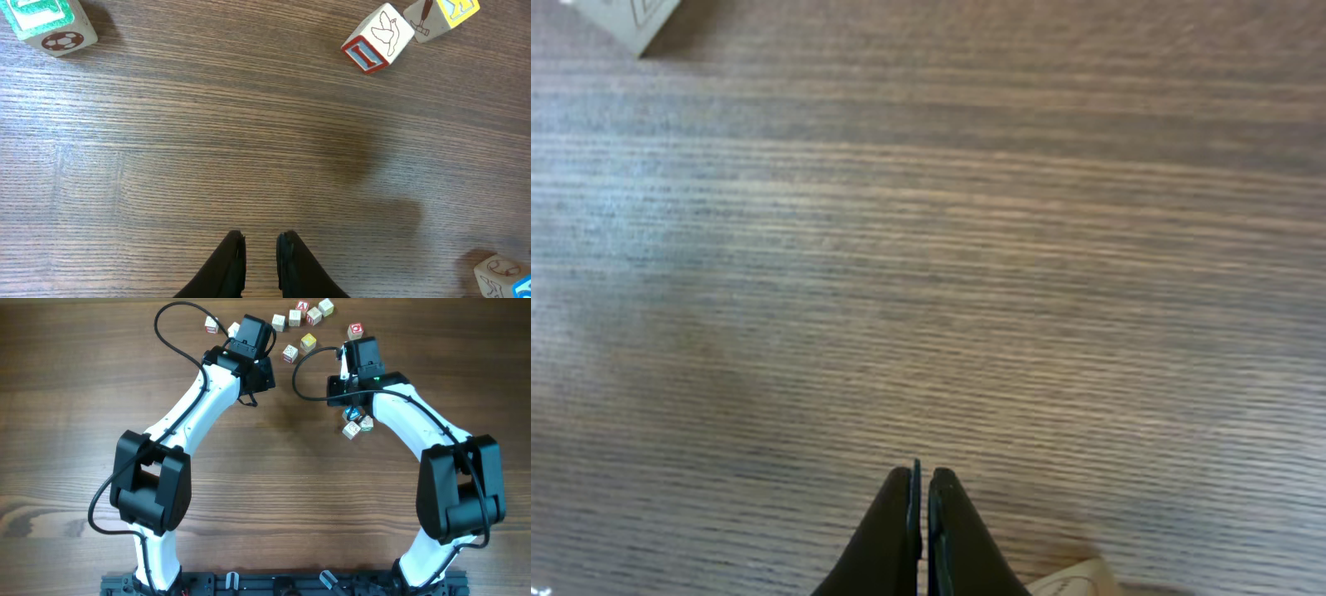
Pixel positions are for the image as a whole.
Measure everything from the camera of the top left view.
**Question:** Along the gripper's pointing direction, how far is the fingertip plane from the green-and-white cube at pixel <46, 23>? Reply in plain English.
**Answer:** Along the tool axis, the green-and-white cube at pixel <46, 23> sits beyond the tool tip by 3.3 inches.

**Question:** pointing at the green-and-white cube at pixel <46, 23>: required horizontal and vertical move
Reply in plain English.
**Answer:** The lateral and vertical move bringing the gripper in line with the green-and-white cube at pixel <46, 23> is 4.5 inches to the left and 2.8 inches up.

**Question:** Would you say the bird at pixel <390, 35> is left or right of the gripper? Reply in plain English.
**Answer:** Relative to the end effector, the bird at pixel <390, 35> falls on the right.

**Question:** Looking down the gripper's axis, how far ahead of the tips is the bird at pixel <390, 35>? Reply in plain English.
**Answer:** The axial distance from the jaws to the bird at pixel <390, 35> is 4.8 inches.

